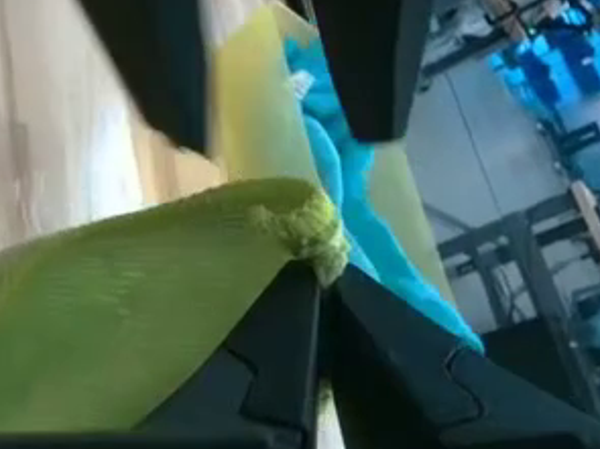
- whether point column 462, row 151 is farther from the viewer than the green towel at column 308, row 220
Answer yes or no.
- Yes.
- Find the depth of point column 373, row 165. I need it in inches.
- 23.4 in.
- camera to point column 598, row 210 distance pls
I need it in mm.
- 2897 mm.
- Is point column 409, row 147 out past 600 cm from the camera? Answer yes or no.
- No.
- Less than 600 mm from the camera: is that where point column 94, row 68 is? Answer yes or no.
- Yes.
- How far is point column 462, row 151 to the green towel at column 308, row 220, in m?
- 4.629 m.
